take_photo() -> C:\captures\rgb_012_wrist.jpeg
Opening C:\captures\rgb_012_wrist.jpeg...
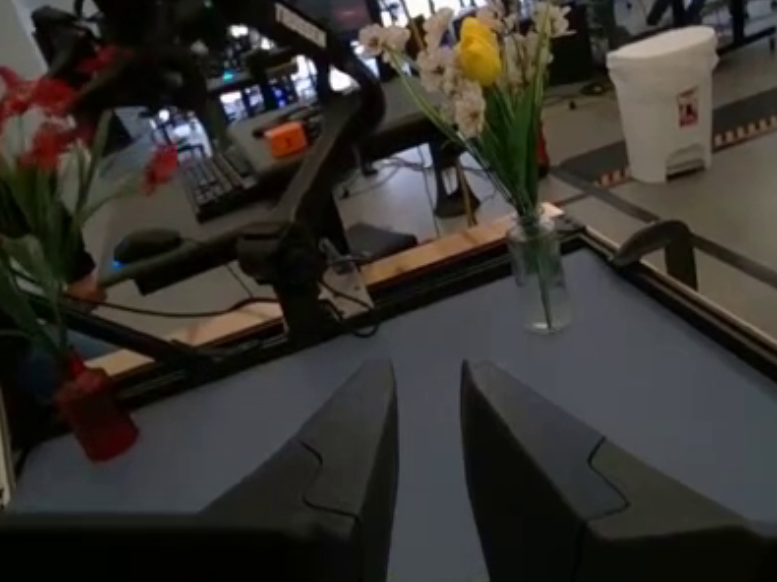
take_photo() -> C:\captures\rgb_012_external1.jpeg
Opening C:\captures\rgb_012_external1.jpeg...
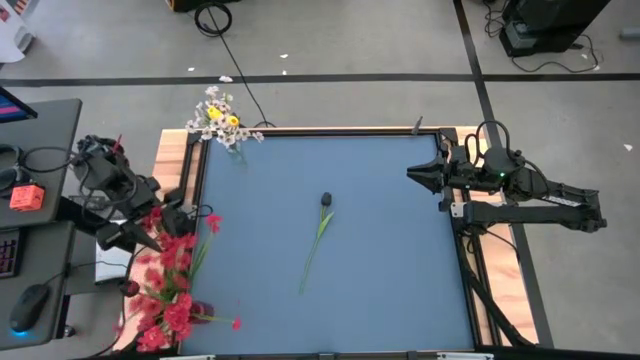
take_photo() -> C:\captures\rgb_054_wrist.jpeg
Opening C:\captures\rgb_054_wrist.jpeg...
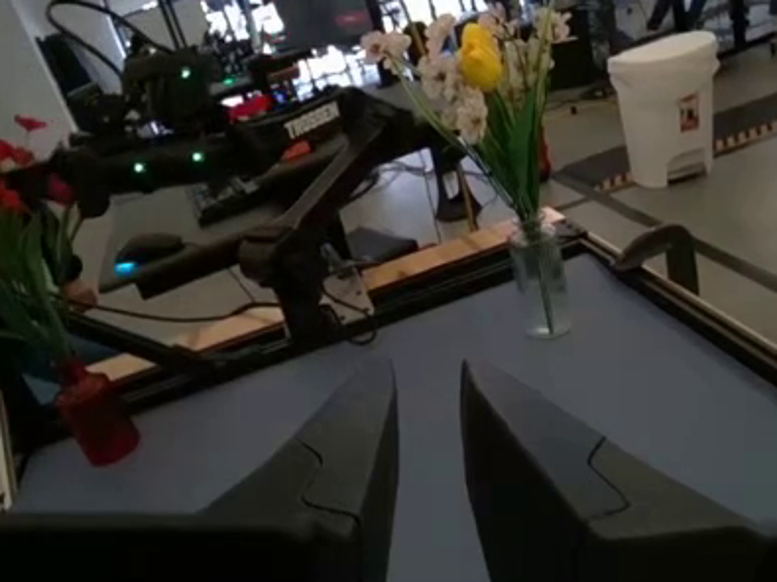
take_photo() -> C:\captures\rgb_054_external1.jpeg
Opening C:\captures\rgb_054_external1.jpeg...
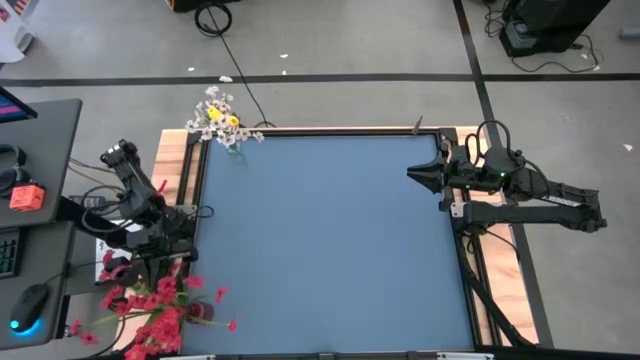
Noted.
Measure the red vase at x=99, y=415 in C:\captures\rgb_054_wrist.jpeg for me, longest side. Estimated 0.4 ft.
